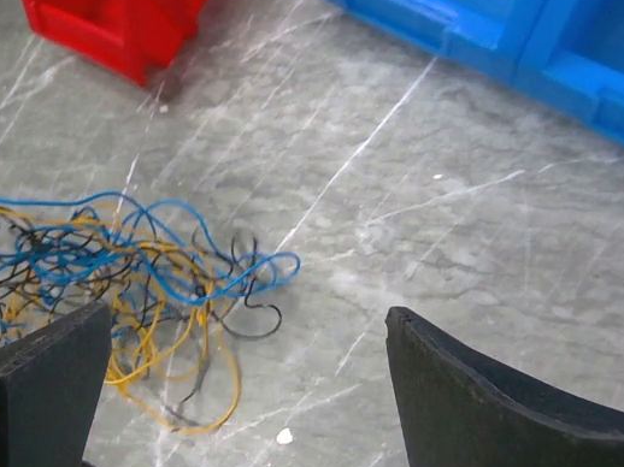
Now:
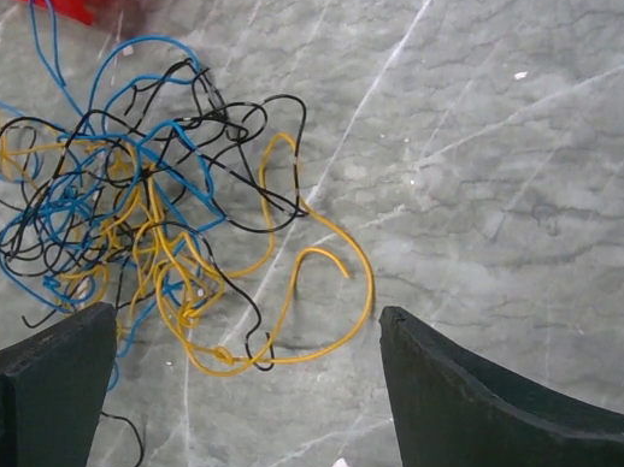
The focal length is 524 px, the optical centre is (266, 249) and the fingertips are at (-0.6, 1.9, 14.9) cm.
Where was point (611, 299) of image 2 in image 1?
[478, 324]
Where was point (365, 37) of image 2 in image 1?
[342, 134]
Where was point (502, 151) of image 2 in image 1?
[422, 222]
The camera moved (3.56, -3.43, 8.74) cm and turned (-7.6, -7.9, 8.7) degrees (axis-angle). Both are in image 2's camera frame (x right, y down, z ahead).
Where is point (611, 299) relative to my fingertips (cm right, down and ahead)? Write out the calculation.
Match in image 1: (478, 324)
Lens distortion: small
Without the rotation = (478, 324) rotated by (7.6, 7.9, -8.7) degrees = (570, 216)
Shift in y = 216 - 299 = -83 px
Pixels from centre = 216 - 249 = -33 px
Depth = (focal length * move down - pixels from centre * move ahead) / shift = (524 * (-3.43) - (-33) * 8.74) / (-83) = (-1797.32 - (-288.42)) / (-83) = -1508.9 / (-83) = 18.2 cm
Right of the camera = (x - centre x) * depth / focal length = (611 - 266) * 18.2 / 524 = 12.0 cm
Down from the camera = (y - centre y) * depth / focal length = (299 - 249) * 18.2 / 524 = 1.7 cm
From the fingertips = (right, down, depth) - fingertips = (12.0, 1.7, 18.2) - (-0.6, 1.9, 14.9) = (12.6, -0.2, 3.3) cm
Between the fingers? no
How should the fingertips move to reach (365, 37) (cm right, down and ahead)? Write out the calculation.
Match in image 1: (342, 134)
Lens distortion: small
Without the rotation = (342, 134) rotated by (7.6, 7.9, -8.7) degrees = (397, 37)
Shift in x = 397 - 365 = 32 px
Pixels from centre = 397 - 266 = 131 px
Depth = (focal length * move right - pixels from centre * move ahead) / shift = (524 * 3.56 - 131 * 8.74) / 32 = (1865.44 - 1144.94) / 32 = 720.5 / 32 = 22.5 cm
Right of the camera = (x - centre x) * depth / focal length = (365 - 266) * 22.5 / 524 = 4.3 cm
Down from the camera = (y - centre y) * depth / focal length = (37 - 249) * 22.5 / 524 = -9.1 cm
From the fingertips = (right, down, depth) - fingertips = (4.3, -9.1, 22.5) - (-0.6, 1.9, 14.9) = (4.9, -11.0, 7.6) cm
Between the fingers? no
